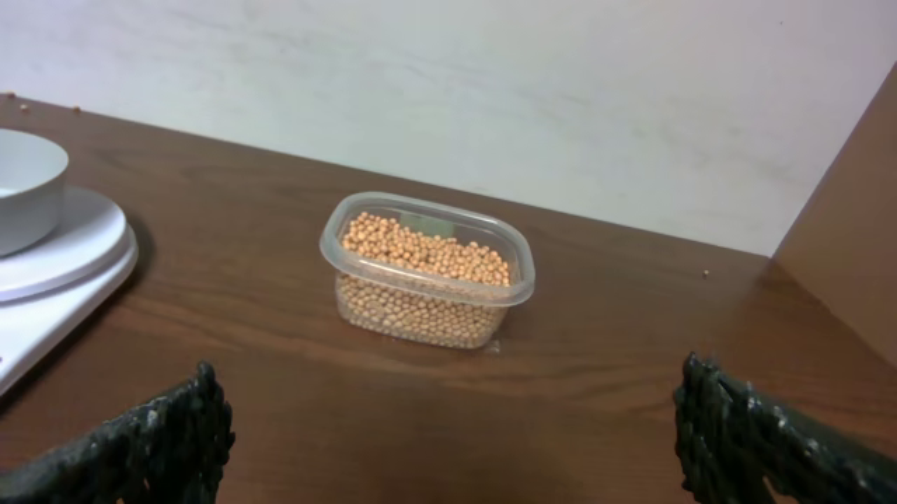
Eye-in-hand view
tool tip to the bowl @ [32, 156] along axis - 229 millimetres
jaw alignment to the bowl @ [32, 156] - 279 millimetres left / 2 millimetres up
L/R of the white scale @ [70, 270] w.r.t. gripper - left
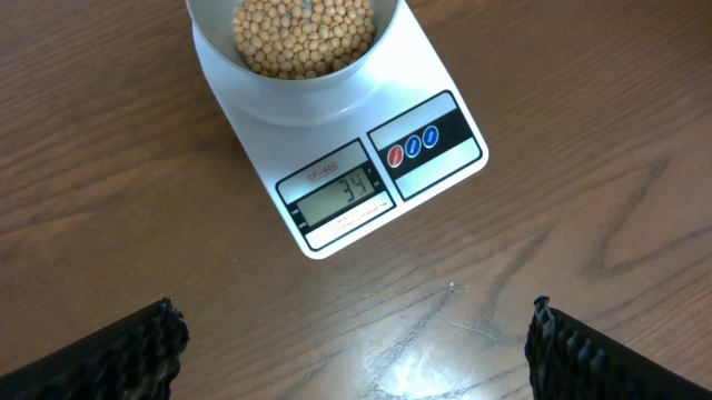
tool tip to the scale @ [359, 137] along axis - 174 millimetres
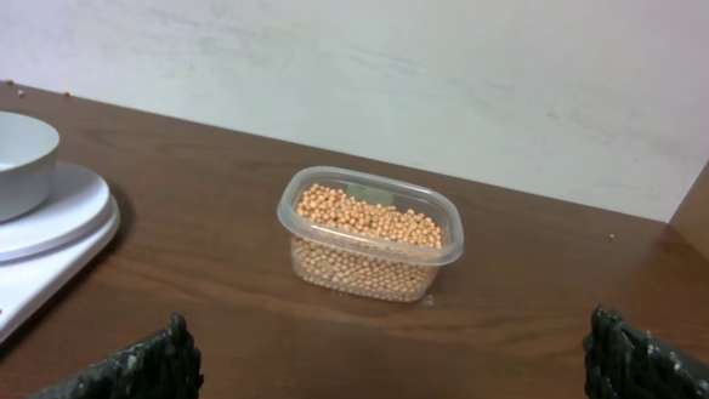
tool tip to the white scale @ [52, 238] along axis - 170 millimetres
